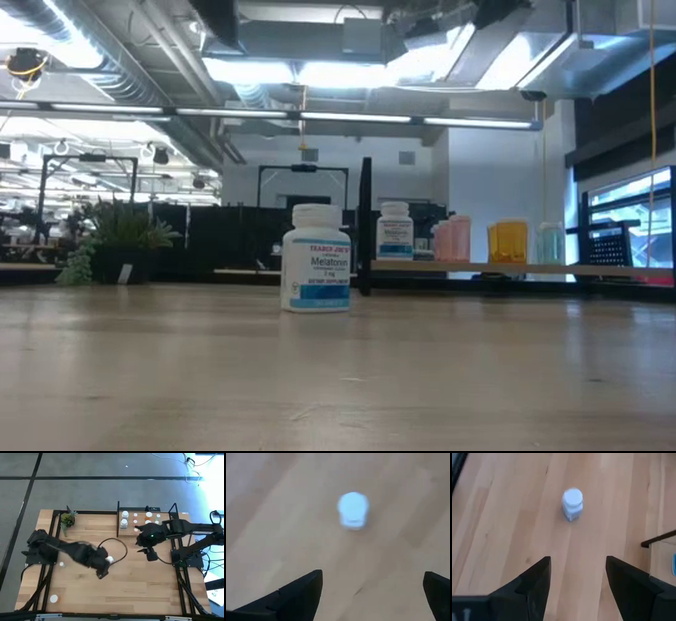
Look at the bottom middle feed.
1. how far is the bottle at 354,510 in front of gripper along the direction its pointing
Around 14.1 centimetres
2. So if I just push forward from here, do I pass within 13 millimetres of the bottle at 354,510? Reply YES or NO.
NO
